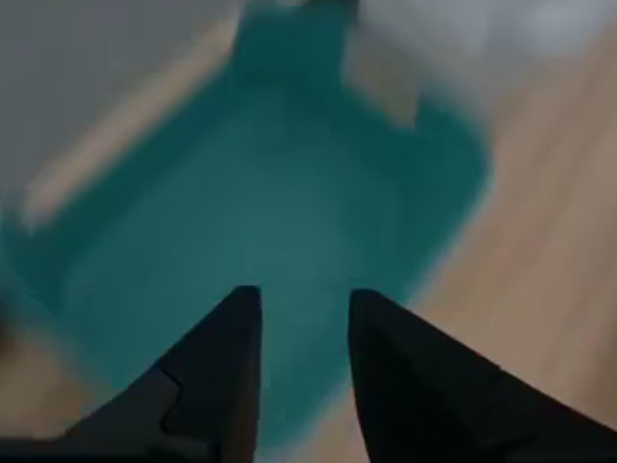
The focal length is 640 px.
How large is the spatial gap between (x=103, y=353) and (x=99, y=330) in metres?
0.011

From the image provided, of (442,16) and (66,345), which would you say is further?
(442,16)

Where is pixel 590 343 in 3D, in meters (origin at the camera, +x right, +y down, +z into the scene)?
(0.152, 0.061, 0.361)

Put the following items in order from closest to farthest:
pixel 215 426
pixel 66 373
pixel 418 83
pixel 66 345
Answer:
1. pixel 215 426
2. pixel 66 345
3. pixel 66 373
4. pixel 418 83

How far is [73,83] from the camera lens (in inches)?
50.49

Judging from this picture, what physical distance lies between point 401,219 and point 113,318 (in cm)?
16.1

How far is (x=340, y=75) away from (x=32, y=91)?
110.9 cm

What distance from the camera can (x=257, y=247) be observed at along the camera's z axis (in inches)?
13.14

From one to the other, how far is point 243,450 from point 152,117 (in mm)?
243

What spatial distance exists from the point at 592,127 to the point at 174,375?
1.344 ft

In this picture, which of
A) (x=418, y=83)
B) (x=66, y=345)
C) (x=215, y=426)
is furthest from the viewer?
(x=418, y=83)

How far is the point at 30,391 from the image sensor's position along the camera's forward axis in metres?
0.285

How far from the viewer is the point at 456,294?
354 millimetres

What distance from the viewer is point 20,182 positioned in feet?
3.848

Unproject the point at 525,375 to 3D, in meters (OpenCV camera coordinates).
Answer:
(0.112, 0.075, 0.344)

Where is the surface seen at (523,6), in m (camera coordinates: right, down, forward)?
(0.112, -0.118, 0.339)

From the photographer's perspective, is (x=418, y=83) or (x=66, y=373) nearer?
(x=66, y=373)

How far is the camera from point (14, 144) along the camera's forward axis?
1.201m

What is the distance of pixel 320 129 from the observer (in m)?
0.363

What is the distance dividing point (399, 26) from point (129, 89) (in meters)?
1.016

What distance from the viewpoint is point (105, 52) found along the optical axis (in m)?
1.330

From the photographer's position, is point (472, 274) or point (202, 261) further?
point (472, 274)

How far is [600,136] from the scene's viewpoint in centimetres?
42.0
